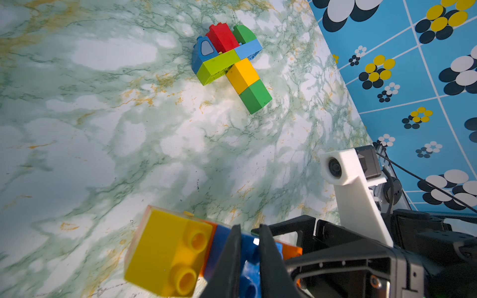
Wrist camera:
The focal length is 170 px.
### Find the true width of the yellow brick near <242, 75>.
4.3 cm

